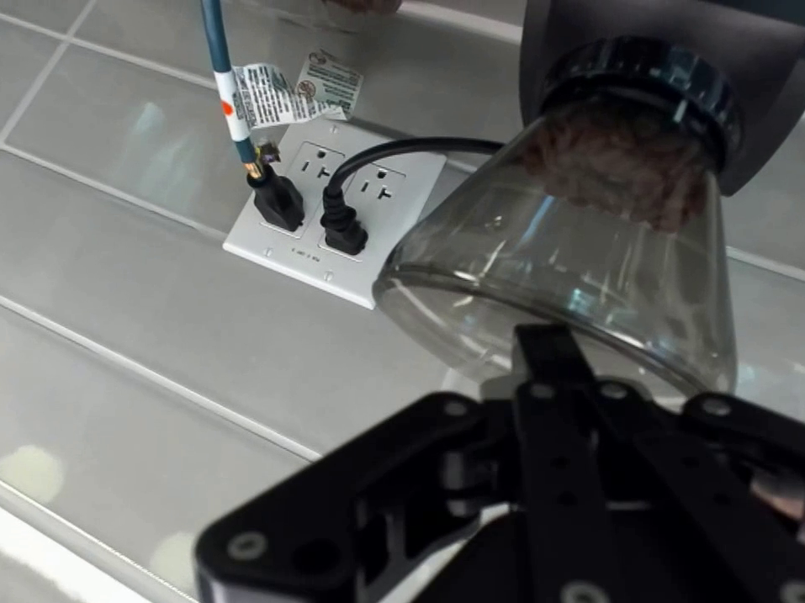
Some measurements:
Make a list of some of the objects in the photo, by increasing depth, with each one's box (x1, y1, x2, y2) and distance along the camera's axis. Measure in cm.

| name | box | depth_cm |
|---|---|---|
| clear plastic coffee hopper | [373, 97, 736, 406] | 19.5 |
| teal power cable | [201, 0, 262, 178] | 31.2 |
| black power plug | [320, 186, 368, 256] | 37.2 |
| black power plug | [247, 165, 305, 232] | 38.1 |
| white paper tag | [234, 51, 363, 129] | 39.7 |
| white electrical outlet | [224, 119, 445, 309] | 40.4 |

